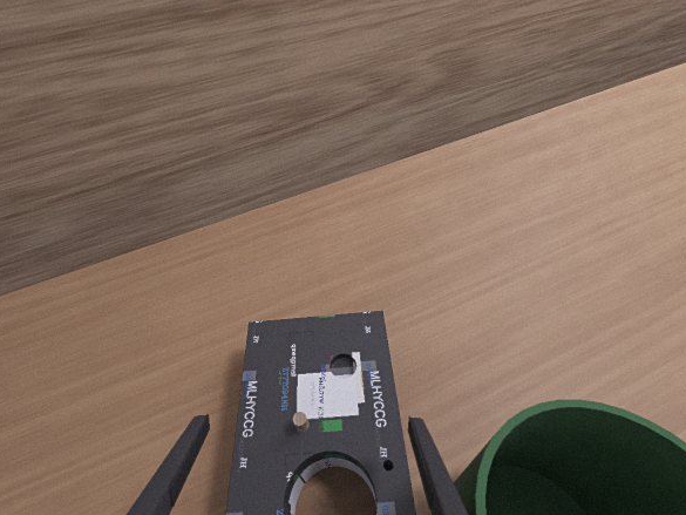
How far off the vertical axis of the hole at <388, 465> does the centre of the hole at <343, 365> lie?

0.059 meters.

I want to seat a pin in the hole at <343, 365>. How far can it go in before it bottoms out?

0.006 meters.

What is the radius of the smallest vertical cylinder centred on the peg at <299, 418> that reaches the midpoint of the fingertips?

0.015 meters.

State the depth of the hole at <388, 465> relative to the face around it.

0.008 meters.

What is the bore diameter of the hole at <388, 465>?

0.005 meters.

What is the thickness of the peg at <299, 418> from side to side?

0.007 meters.

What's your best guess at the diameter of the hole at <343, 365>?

0.017 meters.

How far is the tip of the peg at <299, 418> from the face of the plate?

0.011 meters.

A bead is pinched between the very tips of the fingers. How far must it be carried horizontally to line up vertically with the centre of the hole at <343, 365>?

0.048 meters.

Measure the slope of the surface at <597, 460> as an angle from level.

90°.

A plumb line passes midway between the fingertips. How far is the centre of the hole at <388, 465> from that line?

0.037 meters.

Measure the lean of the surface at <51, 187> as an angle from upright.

0°.

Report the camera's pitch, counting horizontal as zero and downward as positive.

48°.

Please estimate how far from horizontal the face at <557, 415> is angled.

90°.

